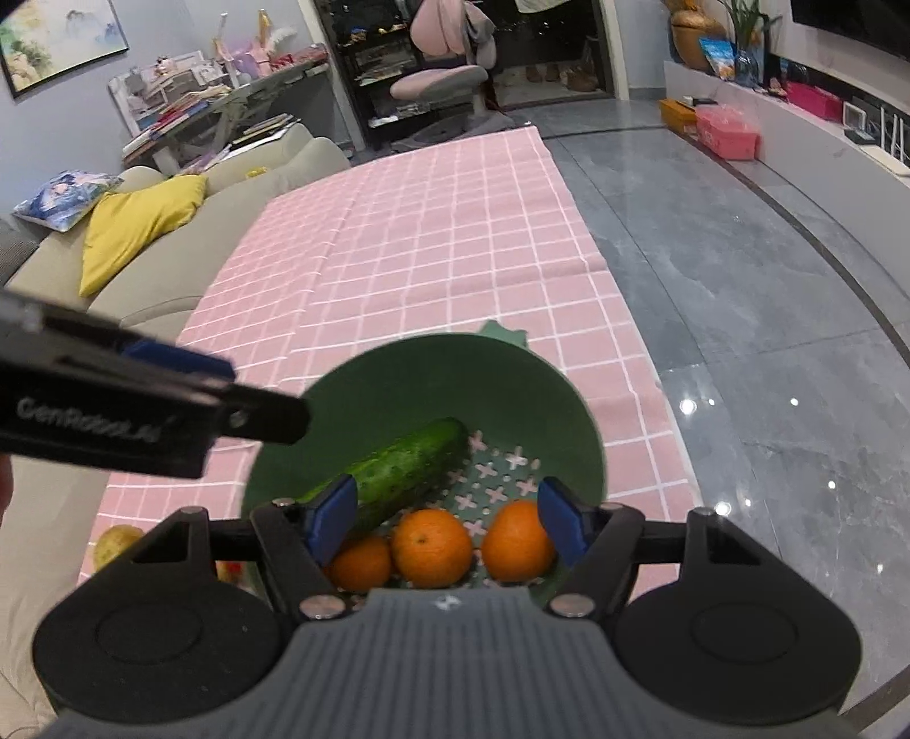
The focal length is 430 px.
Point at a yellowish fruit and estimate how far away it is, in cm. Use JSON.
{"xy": [118, 537], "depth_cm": 25.1}
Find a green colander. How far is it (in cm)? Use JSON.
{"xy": [532, 427], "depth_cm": 25.9}
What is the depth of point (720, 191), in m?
1.191
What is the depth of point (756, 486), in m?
0.582
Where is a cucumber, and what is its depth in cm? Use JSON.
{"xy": [396, 476], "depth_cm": 24.2}
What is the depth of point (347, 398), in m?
0.276
